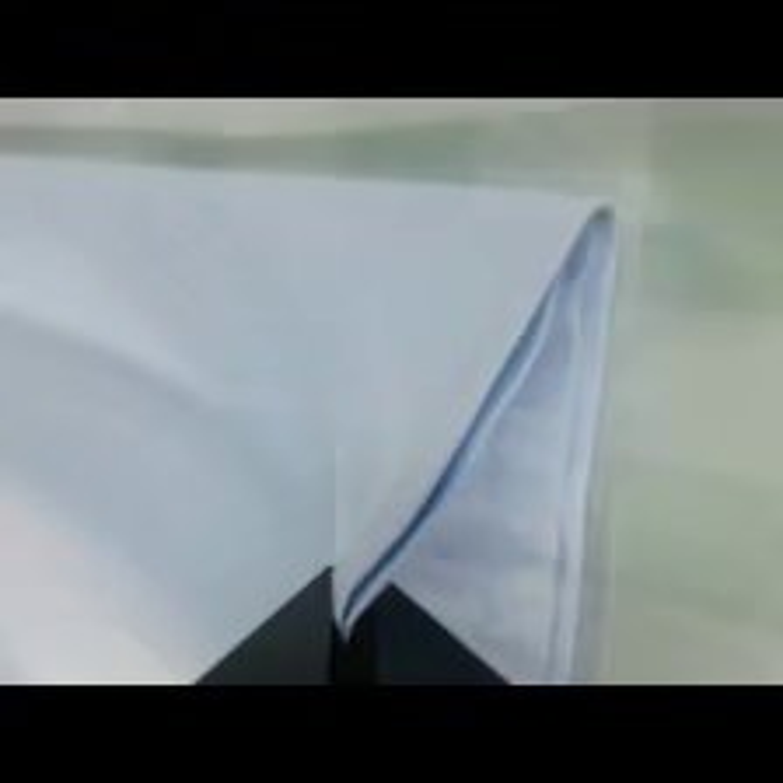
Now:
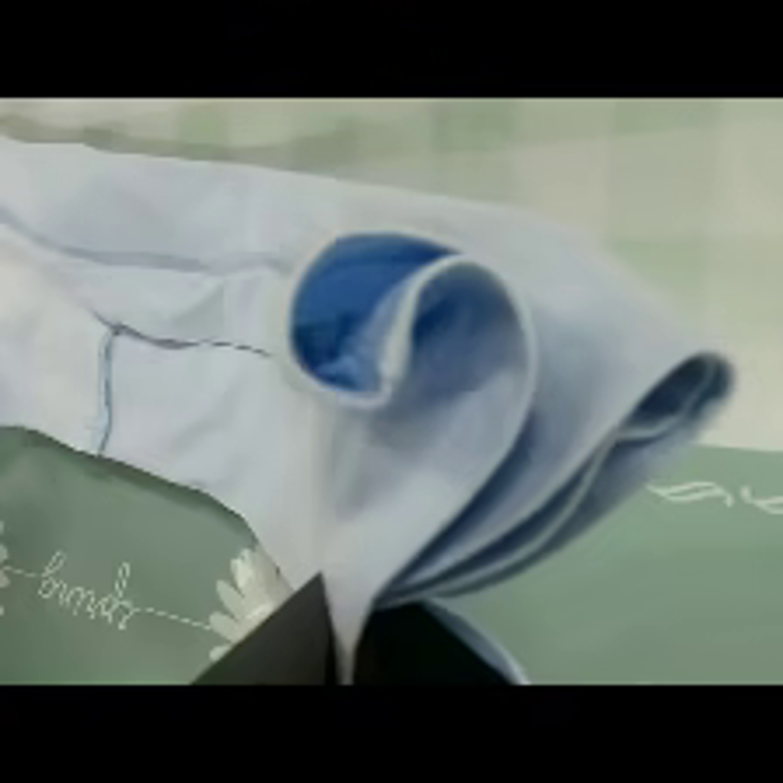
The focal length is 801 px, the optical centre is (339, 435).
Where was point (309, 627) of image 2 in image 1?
on the gripper
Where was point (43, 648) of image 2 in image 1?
out of view
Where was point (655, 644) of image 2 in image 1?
out of view
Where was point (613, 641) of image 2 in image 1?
out of view
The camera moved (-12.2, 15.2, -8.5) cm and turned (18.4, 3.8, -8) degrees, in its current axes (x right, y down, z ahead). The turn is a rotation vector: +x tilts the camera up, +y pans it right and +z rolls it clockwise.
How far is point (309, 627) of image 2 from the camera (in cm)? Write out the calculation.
Same point in image 1: it moves with the camera, so can't triangulate
Estimated depth ≈ 15.5 cm
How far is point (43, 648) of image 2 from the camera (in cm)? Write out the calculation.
Same point in image 1: out of view, so can't triangulate
Estimated depth ≈ 56.0 cm
